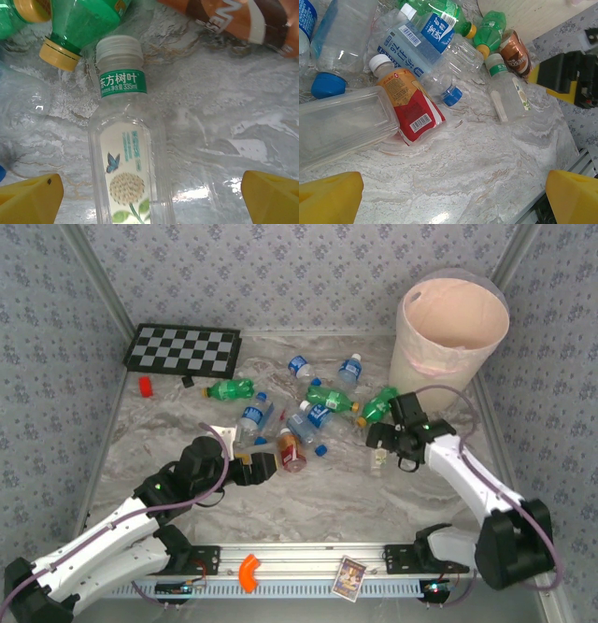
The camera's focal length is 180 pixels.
In my own camera frame, to point at the green bottle at pixel (80, 23) I have to go up.
To line up with the green bottle at pixel (80, 23), the gripper must shift left.
Along where the gripper points, the separation between its tips and the green bottle at pixel (80, 23) is 8.7 centimeters.
